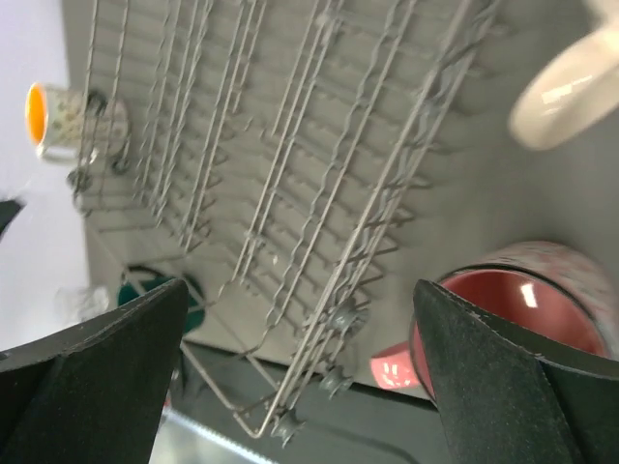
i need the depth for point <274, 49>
0.393 m

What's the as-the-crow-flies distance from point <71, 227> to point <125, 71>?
0.393 m

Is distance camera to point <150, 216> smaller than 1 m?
Yes

